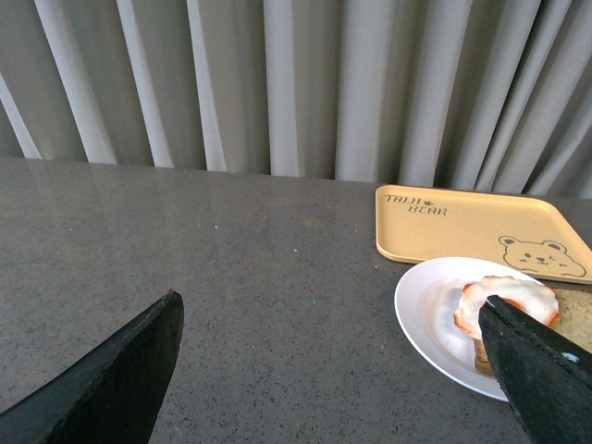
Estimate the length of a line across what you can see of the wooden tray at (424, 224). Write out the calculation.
Actual size ≈ 30.3 cm
Edges: (376, 218), (585, 244)
Size in pixels = sqrt((585 - 376)^2 + (244 - 218)^2) = 211 px
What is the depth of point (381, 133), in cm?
68.2
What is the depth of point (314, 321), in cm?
41.5
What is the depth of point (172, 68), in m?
0.677
